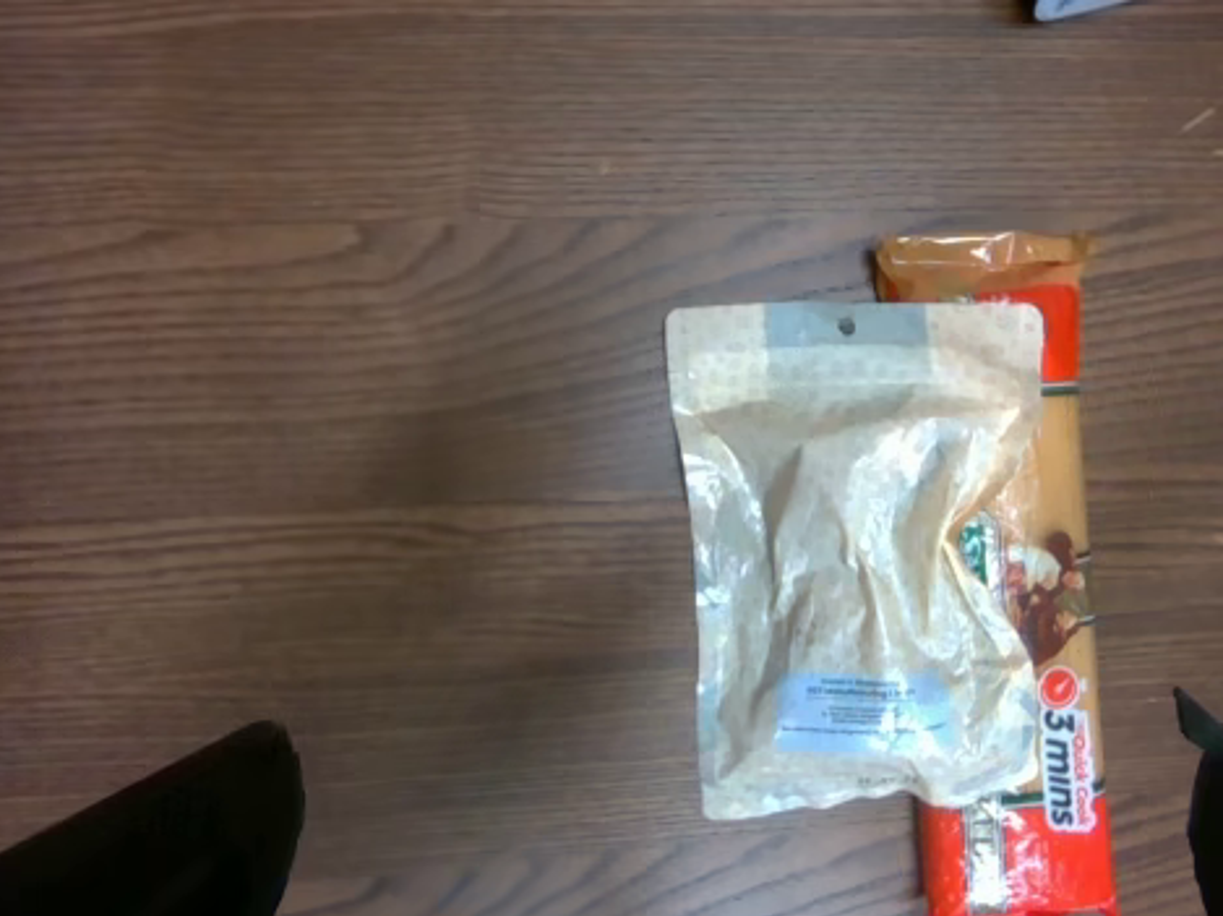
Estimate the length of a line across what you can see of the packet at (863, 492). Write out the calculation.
True size ≈ 21.9 cm
Endpoints: (852, 307), (881, 794)
Apparent size = √((881 - 852)² + (794 - 307)²) = 488 px
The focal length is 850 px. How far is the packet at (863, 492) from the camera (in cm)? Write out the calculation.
Distance from the camera = focal length × true size / apparent size = 850 × 21.9 / 488 = 38.1 cm
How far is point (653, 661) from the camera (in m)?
0.39
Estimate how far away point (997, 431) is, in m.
0.35
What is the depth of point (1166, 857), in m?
0.42
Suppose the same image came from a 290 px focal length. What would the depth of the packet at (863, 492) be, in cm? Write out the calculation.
Distance from the camera = focal length × true size / apparent size = 290 × 21.9 / 488 = 13.0 cm
